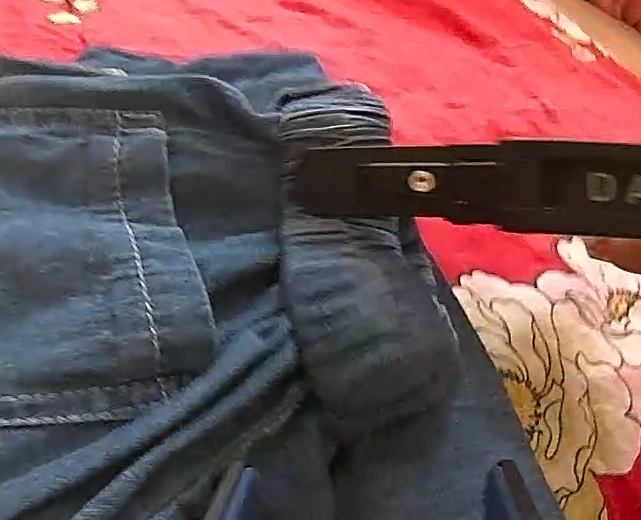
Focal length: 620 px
spatial distance the surface at (314,431) to the surface at (564,429) (mm) = 112
depth reading for the surface at (10,67) (mm) = 174
camera range to the surface at (50,433) (mm) = 106
the surface at (146,295) distance from viewpoint (mm) = 131
the surface at (75,43) depth from viewpoint (mm) = 274
the surface at (564,429) vs the surface at (484,104) nearer = surface at (564,429)
measured distance the surface at (484,104) to the surface at (75,43) (mm) = 235
